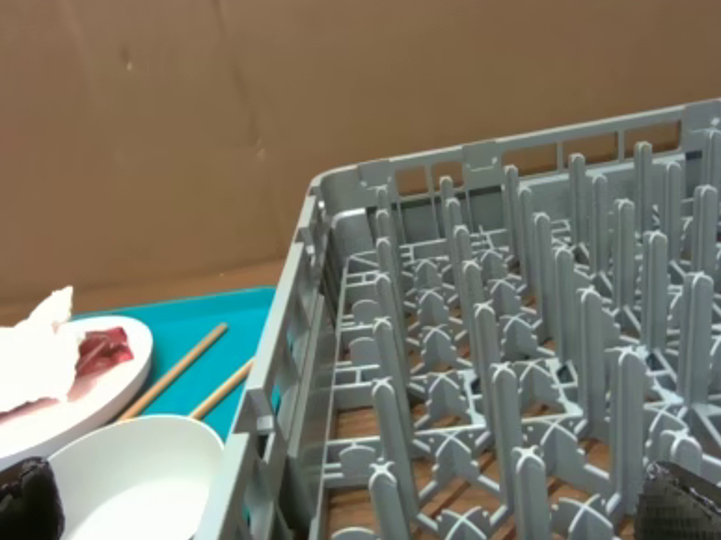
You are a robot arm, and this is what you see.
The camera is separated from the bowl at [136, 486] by 35 centimetres.
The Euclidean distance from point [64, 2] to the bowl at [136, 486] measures 44 centimetres.
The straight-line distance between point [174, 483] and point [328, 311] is 16 centimetres.
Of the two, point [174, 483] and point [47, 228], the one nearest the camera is point [174, 483].
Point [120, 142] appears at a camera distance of 60 centimetres.
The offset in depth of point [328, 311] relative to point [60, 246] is -22 centimetres.
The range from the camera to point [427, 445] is 34 centimetres.
